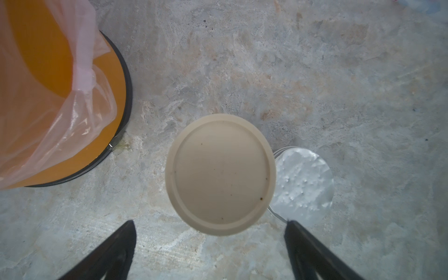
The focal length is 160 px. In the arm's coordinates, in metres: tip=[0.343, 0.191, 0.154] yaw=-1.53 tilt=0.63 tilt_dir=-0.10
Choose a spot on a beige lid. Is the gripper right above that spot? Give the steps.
Beige lid: pixel (220, 175)
Where the gripper would land: (213, 221)
Offset right in the image ≈ 0.005 m
Offset up in the image ≈ 0.030 m
Image right, in the arm's axes = (cos(yaw), sin(yaw)) = (cos(-1.53), sin(-1.53)) = (0.041, -0.999)
Image up, in the arm's axes = (-sin(yaw), cos(yaw)) = (0.999, 0.041)
Move = offset right · image right + offset up · image up = 0.005 · (0.041, -0.999) + 0.030 · (0.999, 0.041) = (0.030, -0.004) m
Goal = tip + move = (0.343, 0.191) + (0.030, -0.004) = (0.373, 0.187) m
Length of the move = √(0.030² + (-0.004)²) = 0.030 m
Lined up (within 0.02 m)? 0.030 ≥ 0.02, so no
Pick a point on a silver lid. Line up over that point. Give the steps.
Silver lid: pixel (303, 184)
Where the gripper would land: (213, 221)
Offset right in the image ≈ 0.109 m
Offset up in the image ≈ 0.018 m
Image right, in the arm's axes = (cos(yaw), sin(yaw)) = (cos(-1.53), sin(-1.53)) = (0.041, -0.999)
Image up, in the arm's axes = (-sin(yaw), cos(yaw)) = (0.999, 0.041)
Move = offset right · image right + offset up · image up = 0.109 · (0.041, -0.999) + 0.018 · (0.999, 0.041) = (0.022, -0.108) m
Goal = tip + move = (0.343, 0.191) + (0.022, -0.108) = (0.365, 0.083) m
Length of the move = √(0.022² + (-0.108)²) = 0.110 m
Lined up already (within 0.02 m)? 0.110 ≥ 0.02, so no
